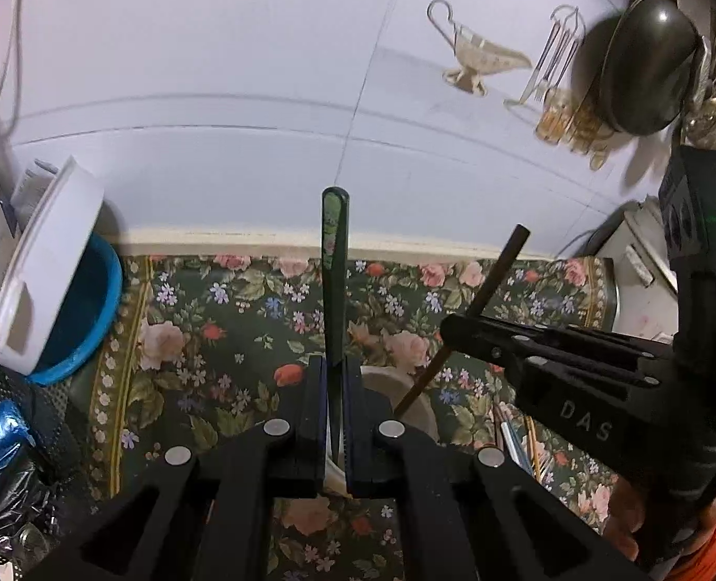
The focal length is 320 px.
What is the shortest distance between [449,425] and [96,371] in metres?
0.354

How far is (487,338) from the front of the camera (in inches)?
5.37

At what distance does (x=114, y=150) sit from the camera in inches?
8.34

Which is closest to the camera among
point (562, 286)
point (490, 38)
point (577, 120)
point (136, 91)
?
point (136, 91)

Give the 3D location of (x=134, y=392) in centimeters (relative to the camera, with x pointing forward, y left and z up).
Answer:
(22.8, 20.1, -9.5)

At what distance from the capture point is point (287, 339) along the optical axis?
1.039ft

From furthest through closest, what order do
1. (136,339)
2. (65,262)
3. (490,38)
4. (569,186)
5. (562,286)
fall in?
1. (562,286)
2. (569,186)
3. (136,339)
4. (490,38)
5. (65,262)

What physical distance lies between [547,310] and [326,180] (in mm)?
399

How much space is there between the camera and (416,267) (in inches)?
16.75

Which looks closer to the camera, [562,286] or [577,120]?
[577,120]

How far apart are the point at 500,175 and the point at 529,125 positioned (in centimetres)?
7.7

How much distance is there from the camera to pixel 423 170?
0.326m

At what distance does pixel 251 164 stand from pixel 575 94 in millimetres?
386

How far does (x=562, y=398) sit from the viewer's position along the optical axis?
78 mm

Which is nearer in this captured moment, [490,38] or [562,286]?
[490,38]

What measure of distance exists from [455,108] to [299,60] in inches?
6.21

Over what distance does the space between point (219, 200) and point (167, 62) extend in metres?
0.153

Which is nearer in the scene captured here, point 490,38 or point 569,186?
point 490,38

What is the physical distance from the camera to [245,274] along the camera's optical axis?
34.8 cm

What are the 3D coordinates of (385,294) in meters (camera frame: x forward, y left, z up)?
(0.392, -0.034, -0.004)

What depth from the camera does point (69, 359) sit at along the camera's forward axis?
17.3 centimetres

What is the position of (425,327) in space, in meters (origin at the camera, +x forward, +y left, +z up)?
(0.383, -0.082, -0.045)

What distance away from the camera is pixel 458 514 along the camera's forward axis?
4.9 cm
